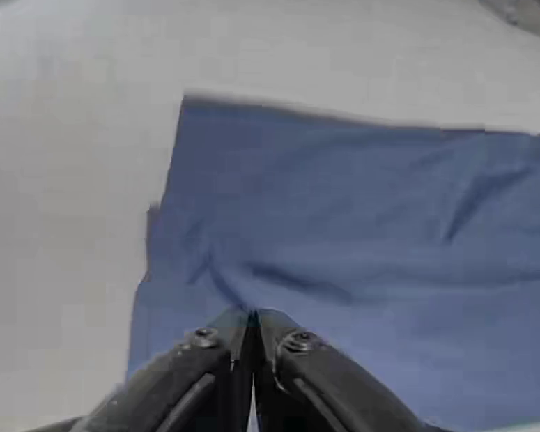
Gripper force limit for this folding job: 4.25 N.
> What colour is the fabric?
The fabric is blue.
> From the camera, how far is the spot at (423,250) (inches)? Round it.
It's roughly 11 inches from the lens.
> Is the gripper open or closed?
closed, or nearly so
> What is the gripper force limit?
4.25 N
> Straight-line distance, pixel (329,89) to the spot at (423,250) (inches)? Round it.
About 9 inches, straight-line.
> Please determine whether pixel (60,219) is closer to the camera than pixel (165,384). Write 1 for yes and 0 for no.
0
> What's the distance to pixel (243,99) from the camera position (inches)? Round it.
16 inches, roughly.
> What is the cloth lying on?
a pale, flat surface
